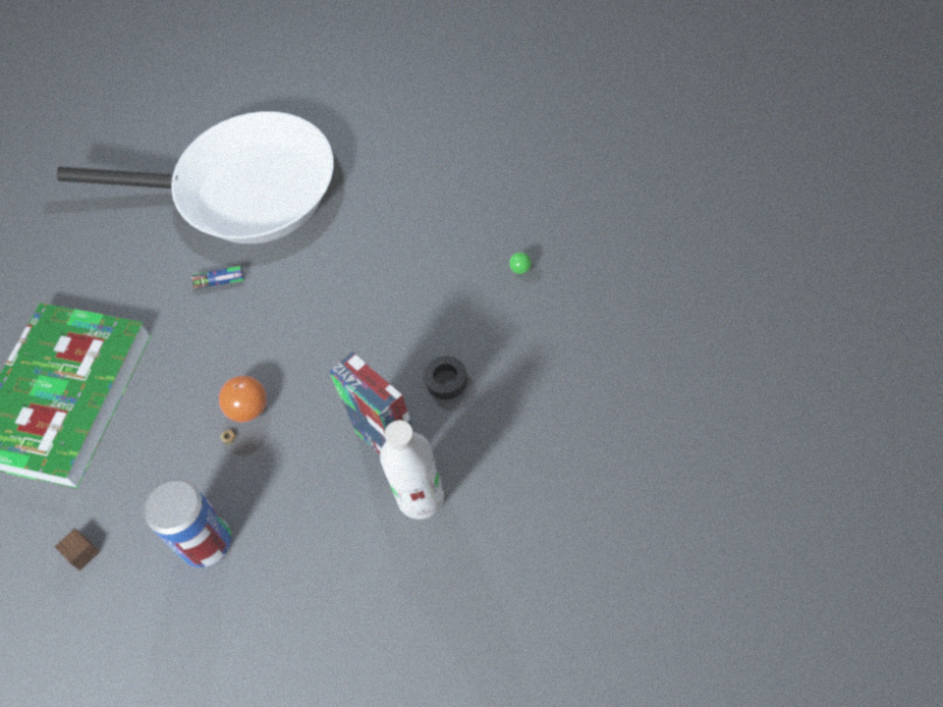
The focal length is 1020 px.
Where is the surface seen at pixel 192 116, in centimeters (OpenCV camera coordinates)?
(-44.6, -37.8, 162.0)

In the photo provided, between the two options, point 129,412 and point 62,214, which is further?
point 62,214

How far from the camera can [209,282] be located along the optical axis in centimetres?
142.8

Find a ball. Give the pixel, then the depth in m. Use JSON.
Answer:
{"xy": [520, 262], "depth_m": 1.381}

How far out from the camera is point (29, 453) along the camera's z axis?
1.293 m

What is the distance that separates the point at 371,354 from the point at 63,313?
435 mm

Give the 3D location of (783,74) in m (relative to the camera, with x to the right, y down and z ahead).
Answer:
(0.475, -0.426, 1.548)

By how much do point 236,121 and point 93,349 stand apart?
0.420m

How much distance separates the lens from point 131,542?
4.114 feet

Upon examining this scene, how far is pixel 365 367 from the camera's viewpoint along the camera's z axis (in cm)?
116.3

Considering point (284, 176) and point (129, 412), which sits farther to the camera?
point (284, 176)

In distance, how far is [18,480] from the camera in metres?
1.313

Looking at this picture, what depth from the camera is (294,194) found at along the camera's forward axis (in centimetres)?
151.1

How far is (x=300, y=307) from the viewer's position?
1410 mm

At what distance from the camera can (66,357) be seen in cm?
136.3

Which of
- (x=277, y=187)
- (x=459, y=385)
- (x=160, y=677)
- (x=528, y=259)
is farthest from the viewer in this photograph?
(x=277, y=187)

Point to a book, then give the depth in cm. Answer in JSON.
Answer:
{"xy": [64, 391], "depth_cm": 133.6}

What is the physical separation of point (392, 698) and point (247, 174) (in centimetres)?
81.4

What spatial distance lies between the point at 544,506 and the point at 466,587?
137 mm
